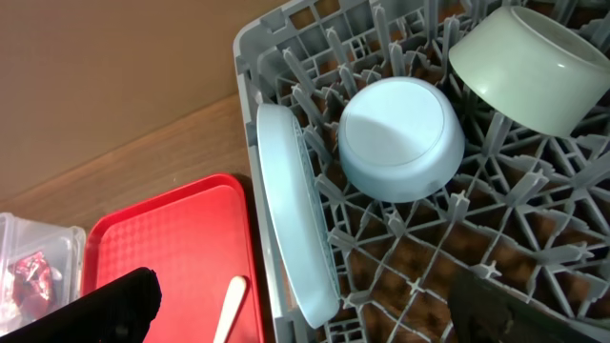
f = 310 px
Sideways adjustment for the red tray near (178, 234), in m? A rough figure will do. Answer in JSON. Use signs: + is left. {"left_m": 0.18}
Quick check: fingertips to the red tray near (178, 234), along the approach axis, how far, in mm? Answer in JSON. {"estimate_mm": 287}
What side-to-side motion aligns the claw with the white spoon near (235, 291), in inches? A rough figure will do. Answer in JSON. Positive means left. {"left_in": 3}
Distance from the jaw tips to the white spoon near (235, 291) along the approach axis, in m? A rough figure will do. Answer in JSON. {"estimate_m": 0.20}
